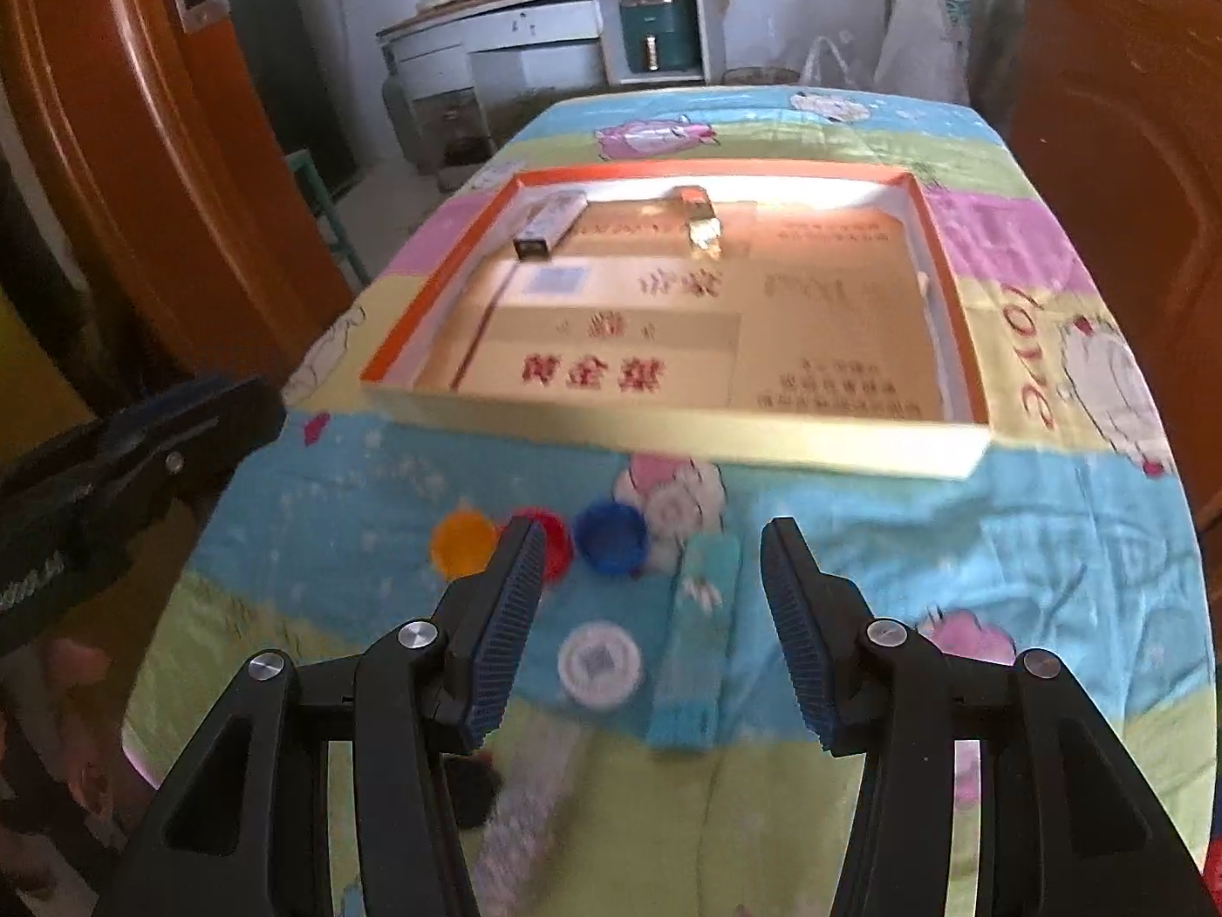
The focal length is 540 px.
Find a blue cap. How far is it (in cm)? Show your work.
Position in the image: (611, 537)
Opposite edges: (610, 499), (610, 577)
Apparent size = 577 - 499 = 78 px
Actual size: about 3.1 cm
Distance = focal length * actual size / apparent size = 540 * 3.1 / 78 = 21.5 cm
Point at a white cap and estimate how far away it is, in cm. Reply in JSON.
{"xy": [600, 663], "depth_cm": 16.7}
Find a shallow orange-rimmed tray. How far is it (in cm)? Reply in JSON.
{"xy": [947, 308], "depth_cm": 24.6}
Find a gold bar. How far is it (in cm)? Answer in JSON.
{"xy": [700, 214], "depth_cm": 32.6}
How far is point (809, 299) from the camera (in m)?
0.286
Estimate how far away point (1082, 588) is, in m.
0.160
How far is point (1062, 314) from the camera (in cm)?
26.2
